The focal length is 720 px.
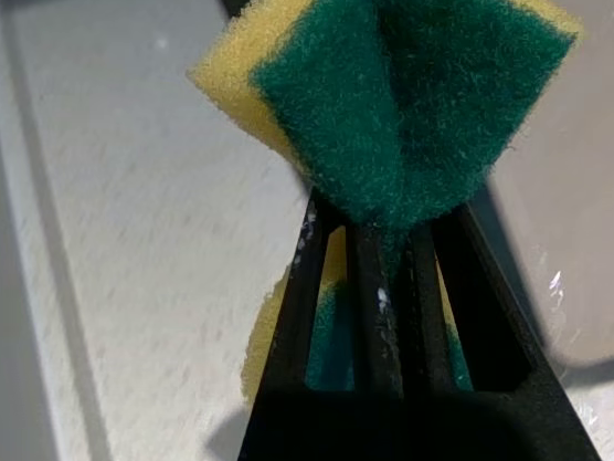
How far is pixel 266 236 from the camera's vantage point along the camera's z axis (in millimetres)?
474

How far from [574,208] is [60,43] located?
0.397 metres

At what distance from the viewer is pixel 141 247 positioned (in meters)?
0.469

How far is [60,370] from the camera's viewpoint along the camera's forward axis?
15.49 inches

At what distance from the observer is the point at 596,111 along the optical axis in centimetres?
38.4

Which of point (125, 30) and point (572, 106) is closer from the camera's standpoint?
point (572, 106)

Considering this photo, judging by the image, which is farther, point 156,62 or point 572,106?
point 156,62

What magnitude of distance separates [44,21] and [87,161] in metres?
0.144

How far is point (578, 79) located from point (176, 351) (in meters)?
0.278

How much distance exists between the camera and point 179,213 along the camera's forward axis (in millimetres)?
482

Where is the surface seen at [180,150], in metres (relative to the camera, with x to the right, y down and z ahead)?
(-0.089, -0.057, 0.508)

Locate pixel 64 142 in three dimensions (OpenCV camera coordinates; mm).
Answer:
(-171, -63, 508)

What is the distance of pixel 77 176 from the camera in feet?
1.618

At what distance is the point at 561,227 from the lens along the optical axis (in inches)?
15.24

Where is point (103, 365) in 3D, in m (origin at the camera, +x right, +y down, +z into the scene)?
(-0.120, 0.079, 0.430)

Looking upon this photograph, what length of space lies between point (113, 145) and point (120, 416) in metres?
0.192

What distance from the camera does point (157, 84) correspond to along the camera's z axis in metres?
0.539

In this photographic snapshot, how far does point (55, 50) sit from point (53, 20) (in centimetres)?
3.2

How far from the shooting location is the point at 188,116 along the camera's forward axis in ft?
1.719

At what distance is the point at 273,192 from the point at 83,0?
0.241 m
